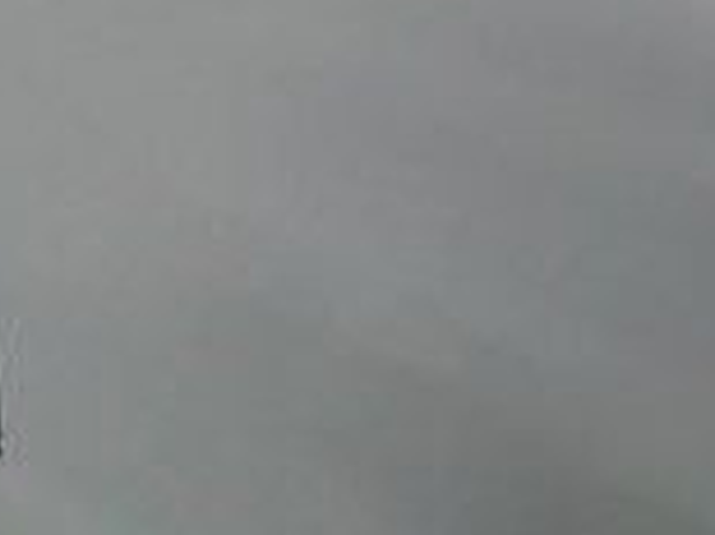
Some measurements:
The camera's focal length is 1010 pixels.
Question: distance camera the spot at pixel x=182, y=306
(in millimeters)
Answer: 160

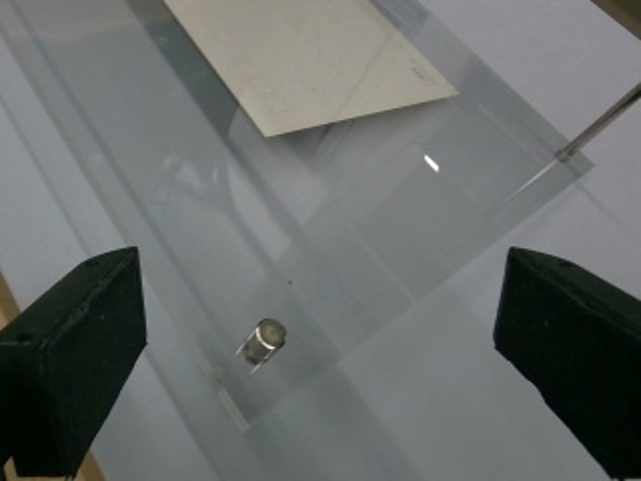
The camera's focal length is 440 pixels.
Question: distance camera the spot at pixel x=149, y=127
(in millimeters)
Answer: 166

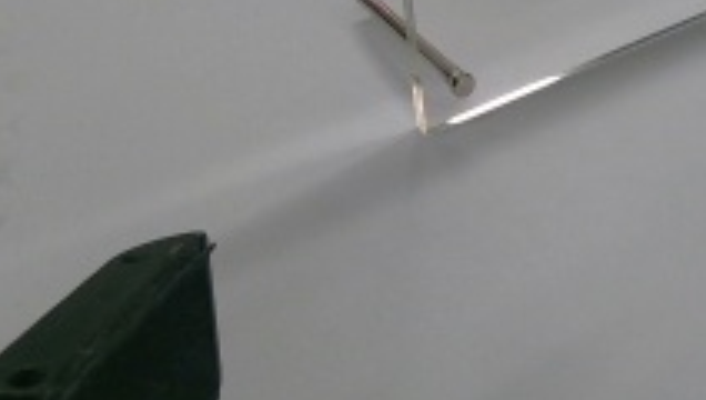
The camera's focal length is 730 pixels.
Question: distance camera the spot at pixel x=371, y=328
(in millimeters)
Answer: 185

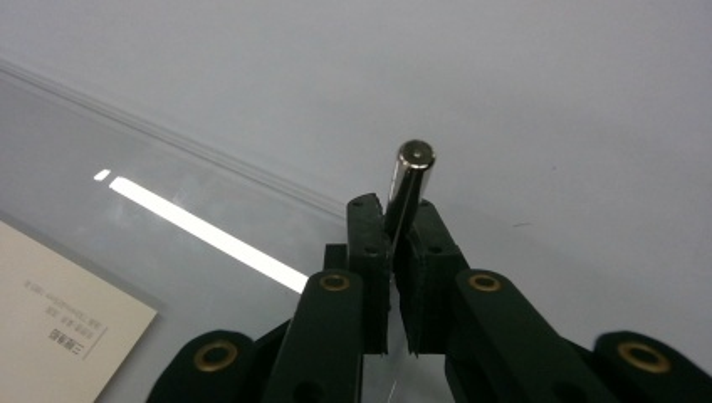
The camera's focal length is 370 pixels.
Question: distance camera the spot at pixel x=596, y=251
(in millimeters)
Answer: 124

